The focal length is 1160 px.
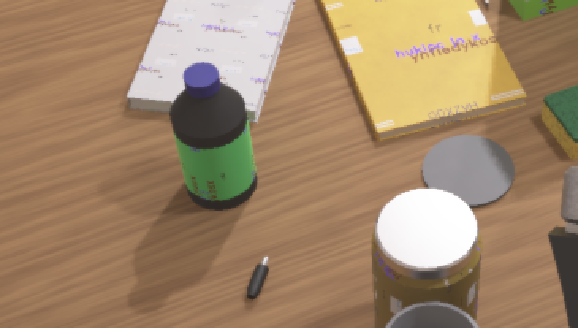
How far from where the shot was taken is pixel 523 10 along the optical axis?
47.72 inches

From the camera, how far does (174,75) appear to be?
3.881 ft

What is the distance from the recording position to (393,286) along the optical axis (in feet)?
2.87

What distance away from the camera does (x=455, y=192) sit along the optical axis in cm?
107.3

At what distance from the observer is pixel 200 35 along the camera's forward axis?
3.997 ft

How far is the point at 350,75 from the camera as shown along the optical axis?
118.4 cm

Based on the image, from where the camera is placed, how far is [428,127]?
113.2 centimetres
